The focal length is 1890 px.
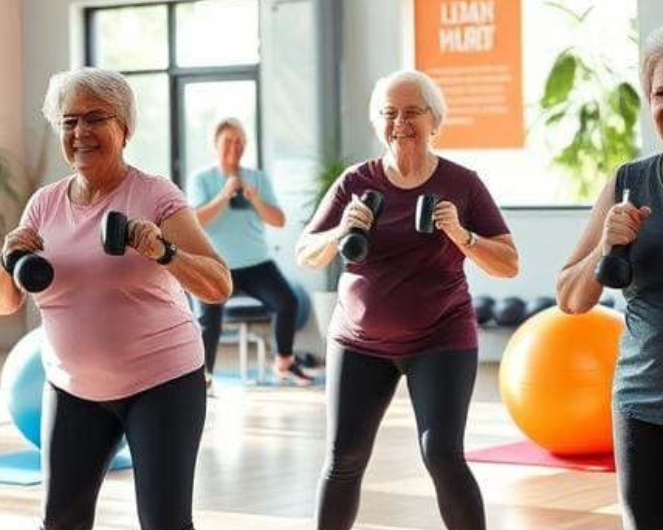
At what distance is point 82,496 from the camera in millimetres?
3754

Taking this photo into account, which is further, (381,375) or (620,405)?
(381,375)

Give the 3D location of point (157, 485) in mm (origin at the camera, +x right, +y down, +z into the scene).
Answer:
(-336, 425, 3648)

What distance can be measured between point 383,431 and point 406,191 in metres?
3.68

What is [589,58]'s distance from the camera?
10212 millimetres

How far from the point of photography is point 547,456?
721 centimetres

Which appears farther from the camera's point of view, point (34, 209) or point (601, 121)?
point (601, 121)

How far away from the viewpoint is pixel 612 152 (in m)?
10.1

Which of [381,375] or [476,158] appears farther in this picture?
[476,158]

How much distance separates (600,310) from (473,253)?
314 cm

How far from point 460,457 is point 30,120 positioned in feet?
27.1

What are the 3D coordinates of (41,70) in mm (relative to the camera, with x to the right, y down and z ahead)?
(-1881, -1260, 12145)

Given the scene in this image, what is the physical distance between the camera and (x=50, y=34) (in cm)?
1214

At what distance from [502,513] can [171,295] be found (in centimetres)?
266

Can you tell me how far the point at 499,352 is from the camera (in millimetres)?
10425

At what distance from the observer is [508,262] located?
4384 millimetres

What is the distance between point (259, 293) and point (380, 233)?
16.9 feet

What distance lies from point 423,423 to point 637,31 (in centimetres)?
581

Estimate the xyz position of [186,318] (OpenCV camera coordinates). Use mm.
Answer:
(-288, 106, 3755)

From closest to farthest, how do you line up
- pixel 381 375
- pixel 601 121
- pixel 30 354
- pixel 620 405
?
pixel 620 405, pixel 381 375, pixel 30 354, pixel 601 121

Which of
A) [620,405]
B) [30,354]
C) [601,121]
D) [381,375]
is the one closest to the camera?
[620,405]

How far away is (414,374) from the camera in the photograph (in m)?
4.48

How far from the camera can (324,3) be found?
35.1 ft
